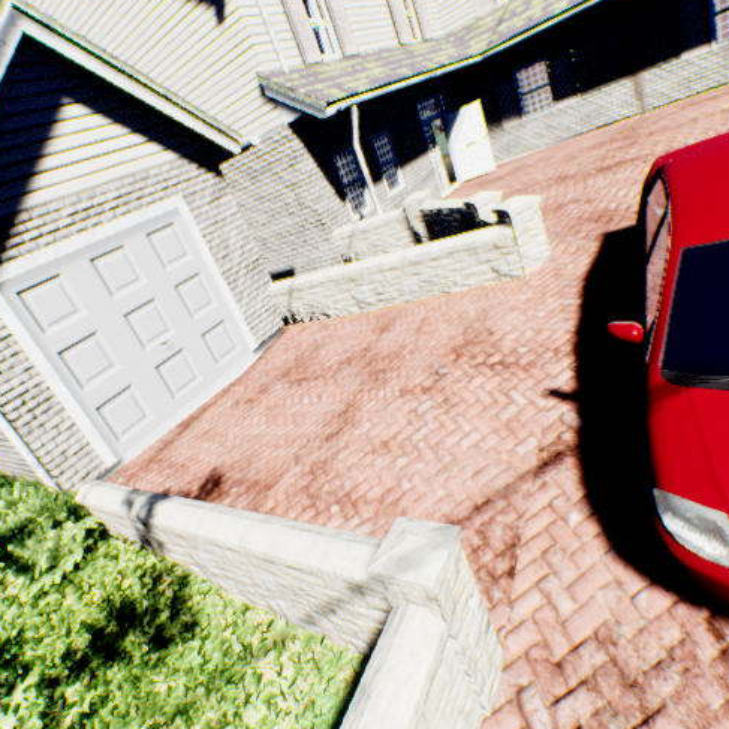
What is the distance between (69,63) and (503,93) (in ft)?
47.9

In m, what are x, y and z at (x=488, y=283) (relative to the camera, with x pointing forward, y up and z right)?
(7.20, 1.17, 1.78)

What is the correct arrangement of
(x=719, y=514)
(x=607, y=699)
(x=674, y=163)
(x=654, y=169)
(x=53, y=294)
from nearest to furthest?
(x=719, y=514), (x=607, y=699), (x=674, y=163), (x=654, y=169), (x=53, y=294)

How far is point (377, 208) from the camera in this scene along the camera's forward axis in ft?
35.5

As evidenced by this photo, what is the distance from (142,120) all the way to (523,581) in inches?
322

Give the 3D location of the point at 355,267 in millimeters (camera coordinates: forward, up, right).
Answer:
(8160, 1640, -179)

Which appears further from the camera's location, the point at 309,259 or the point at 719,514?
the point at 309,259

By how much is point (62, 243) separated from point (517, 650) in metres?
7.01

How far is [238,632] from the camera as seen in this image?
4.40 metres

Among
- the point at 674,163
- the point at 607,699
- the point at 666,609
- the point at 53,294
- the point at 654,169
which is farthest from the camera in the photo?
the point at 53,294

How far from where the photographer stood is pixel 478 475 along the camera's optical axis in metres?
4.73

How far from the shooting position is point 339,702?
12.1ft

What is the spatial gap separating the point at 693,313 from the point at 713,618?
1.98 meters

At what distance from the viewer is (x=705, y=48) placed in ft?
46.9

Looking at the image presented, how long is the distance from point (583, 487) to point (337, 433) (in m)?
2.73

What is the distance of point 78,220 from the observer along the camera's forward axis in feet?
21.3

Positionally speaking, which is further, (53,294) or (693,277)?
(53,294)

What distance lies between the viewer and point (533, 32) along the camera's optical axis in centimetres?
1457

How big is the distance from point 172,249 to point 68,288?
74.6 inches

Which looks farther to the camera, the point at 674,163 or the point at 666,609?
the point at 674,163

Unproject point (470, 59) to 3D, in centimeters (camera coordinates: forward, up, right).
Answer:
(1547, 950, 324)

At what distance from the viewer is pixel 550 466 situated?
455 centimetres

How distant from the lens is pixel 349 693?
372 centimetres
